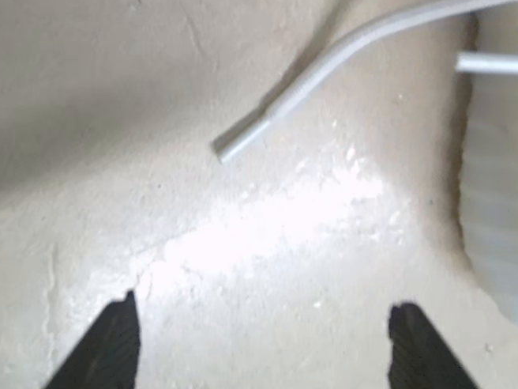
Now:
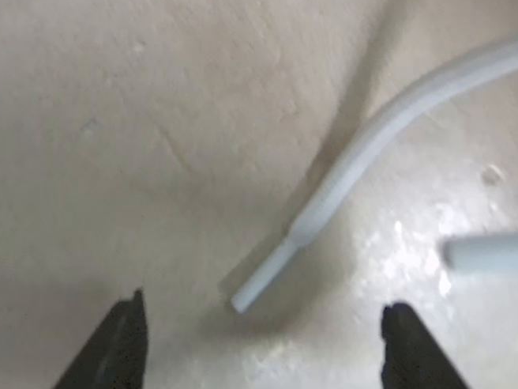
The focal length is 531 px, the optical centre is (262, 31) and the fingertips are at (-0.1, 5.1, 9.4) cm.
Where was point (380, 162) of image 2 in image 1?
[335, 73]
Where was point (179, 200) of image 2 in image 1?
[190, 75]
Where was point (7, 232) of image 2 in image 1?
[50, 74]
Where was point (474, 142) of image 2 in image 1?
[391, 75]
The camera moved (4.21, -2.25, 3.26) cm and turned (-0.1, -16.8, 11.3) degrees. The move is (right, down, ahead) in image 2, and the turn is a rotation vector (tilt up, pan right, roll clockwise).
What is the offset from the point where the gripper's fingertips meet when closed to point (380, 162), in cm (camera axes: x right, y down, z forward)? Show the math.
In image 1: (335, 73)
Lens distortion: small
With the camera's turn undone = (335, 73) rotated by (0.1, 16.8, -11.3) degrees = (512, 43)
Parallax in x = 512 - 380 = 132 px
Pixels from centre = 512 - 262 = 250 px
Depth = (focal length * move right - pixels from centre * move ahead) / parallax = (531 * 4.21 - 250 * 3.26) / 132 = (2235.51 - 815) / 132 = 1420.51 / 132 = 10.8 cm
Right of the camera: about 2.4 cm
Down from the camera: about 2.5 cm
From the fingertips = (right, down, depth) - fingertips = (2.4, 2.5, 10.8) - (-0.1, 5.1, 9.4) = (2.5, -2.6, 1.4) cm
Between the fingers? no
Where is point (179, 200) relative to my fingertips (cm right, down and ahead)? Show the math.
In image 1: (190, 75)
Lens distortion: small
With the camera's turn undone = (190, 75) rotated by (0.1, 16.8, -11.3) degrees = (356, 72)
Parallax in x = 356 - 179 = 177 px
Pixels from centre = 356 - 262 = 94 px
Depth = (focal length * move right - pixels from centre * move ahead) / parallax = (531 * 4.21 - 94 * 3.26) / 177 = (2235.51 - 306.44) / 177 = 1929.07 / 177 = 10.9 cm
Right of the camera: about -1.7 cm
Down from the camera: about 3.2 cm
From the fingertips = (right, down, depth) - fingertips = (-1.7, 3.2, 10.9) - (-0.1, 5.1, 9.4) = (-1.6, -1.9, 1.5) cm
Between the fingers? no
